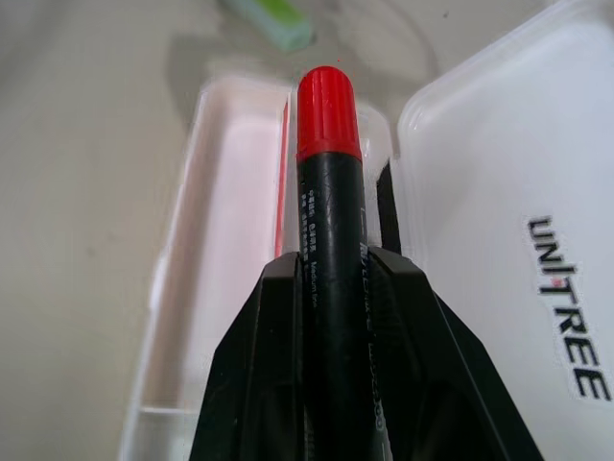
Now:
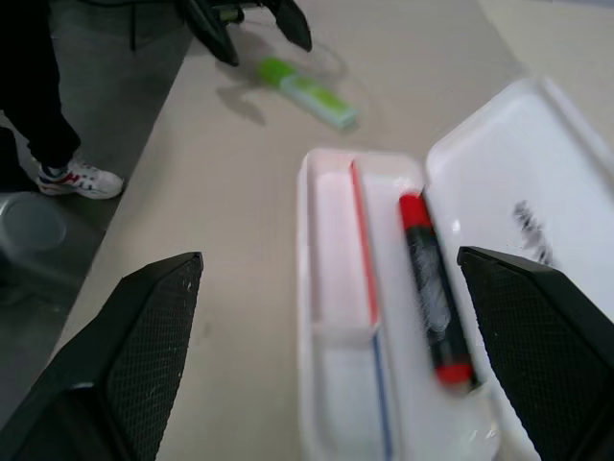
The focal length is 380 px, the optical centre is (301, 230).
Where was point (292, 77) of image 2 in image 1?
out of view
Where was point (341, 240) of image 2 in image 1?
[251, 227]
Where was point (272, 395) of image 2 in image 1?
out of view
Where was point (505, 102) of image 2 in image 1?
[543, 36]
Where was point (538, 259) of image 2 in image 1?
[556, 328]
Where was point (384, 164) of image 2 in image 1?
hidden
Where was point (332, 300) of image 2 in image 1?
[216, 330]
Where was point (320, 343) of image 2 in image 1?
[180, 408]
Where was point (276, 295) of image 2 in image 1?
[125, 315]
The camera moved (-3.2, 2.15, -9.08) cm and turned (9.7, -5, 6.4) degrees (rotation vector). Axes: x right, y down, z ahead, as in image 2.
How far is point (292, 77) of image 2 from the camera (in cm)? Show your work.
Same point in image 1: out of view, so can't triangulate
Depth by eye ~ 35.1 cm
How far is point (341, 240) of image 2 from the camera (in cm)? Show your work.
Same point in image 1: (251, 227)
Lens distortion: small
With the camera's turn undone = (251, 227) rotated by (-9.7, 5, -6.4) degrees = (288, 295)
Parallax in y = 295 - 240 = 55 px
Pixels from centre = 295 - 230 = 65 px
Depth = (focal length * move down - pixels from centre * move ahead) / parallax = (380 * 2.15 - 65 * (-9.08)) / 55 = (817 - (-590.2)) / 55 = 1407.2 / 55 = 25.6 cm
